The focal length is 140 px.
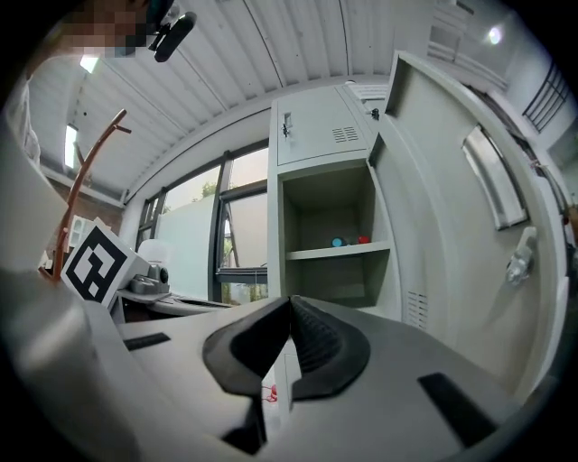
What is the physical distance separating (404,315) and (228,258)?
4.773ft

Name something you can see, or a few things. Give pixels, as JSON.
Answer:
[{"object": "long pale fitting", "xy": [493, 176]}]

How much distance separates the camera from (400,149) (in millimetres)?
162

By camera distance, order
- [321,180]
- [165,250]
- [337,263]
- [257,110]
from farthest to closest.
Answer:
[257,110], [165,250], [337,263], [321,180]

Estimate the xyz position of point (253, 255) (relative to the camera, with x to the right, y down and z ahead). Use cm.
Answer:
(-36.6, 25.6, 129.2)

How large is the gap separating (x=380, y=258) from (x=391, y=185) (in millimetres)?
222

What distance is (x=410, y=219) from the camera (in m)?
0.192

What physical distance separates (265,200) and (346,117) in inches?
42.56

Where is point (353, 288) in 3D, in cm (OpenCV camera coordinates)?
(30.1, 28.3, 59.4)

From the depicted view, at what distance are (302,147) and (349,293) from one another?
64.7 cm

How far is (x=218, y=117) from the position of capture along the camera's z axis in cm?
127.9

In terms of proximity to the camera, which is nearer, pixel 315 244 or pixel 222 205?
pixel 315 244

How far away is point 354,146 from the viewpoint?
1.042 ft

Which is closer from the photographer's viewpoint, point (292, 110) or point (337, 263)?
point (292, 110)

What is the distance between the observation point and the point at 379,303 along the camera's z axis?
364 millimetres

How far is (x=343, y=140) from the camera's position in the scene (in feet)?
1.090

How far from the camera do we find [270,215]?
1.103ft

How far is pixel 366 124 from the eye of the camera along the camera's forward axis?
0.326m
